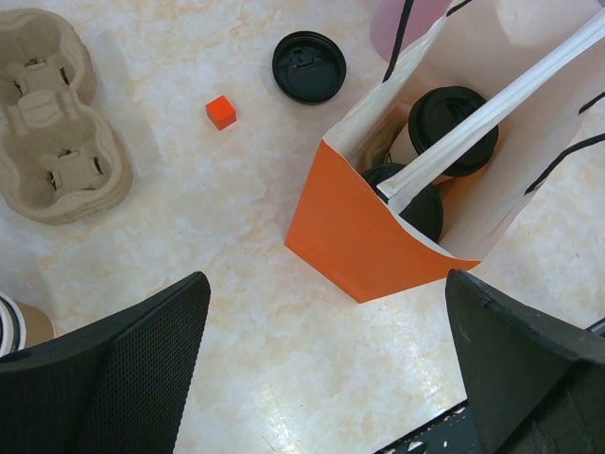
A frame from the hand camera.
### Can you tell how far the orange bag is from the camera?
34.7 cm.

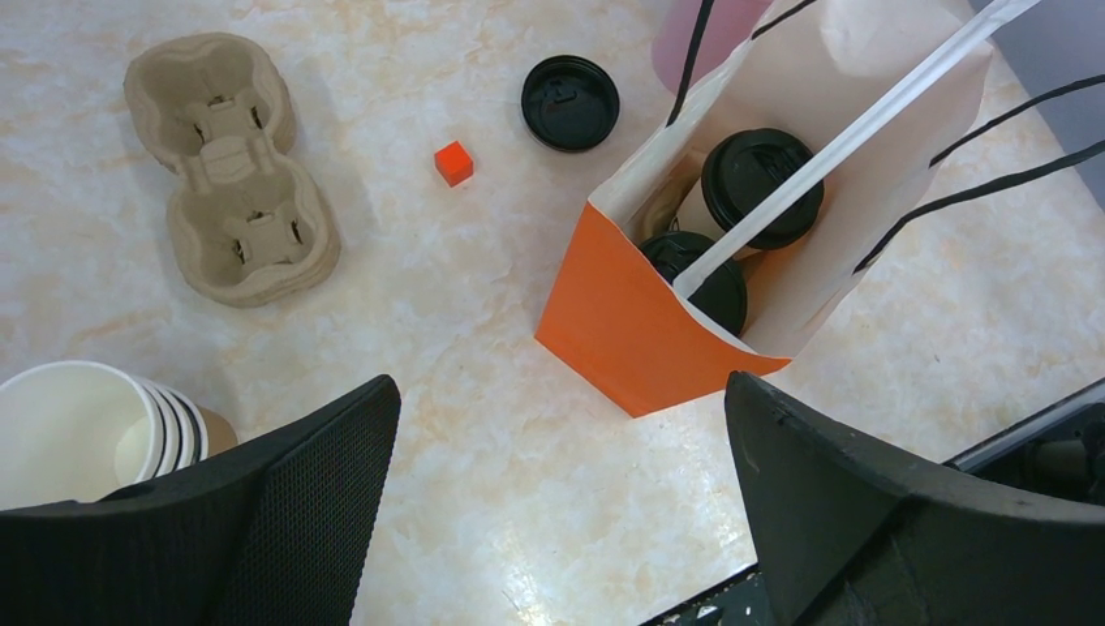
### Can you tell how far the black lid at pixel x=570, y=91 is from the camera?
53.7 cm.

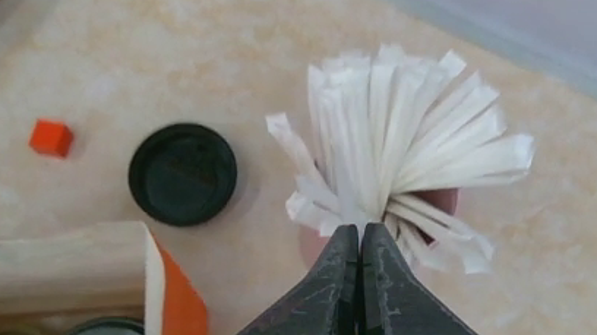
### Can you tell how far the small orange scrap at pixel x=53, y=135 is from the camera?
54.6 cm.

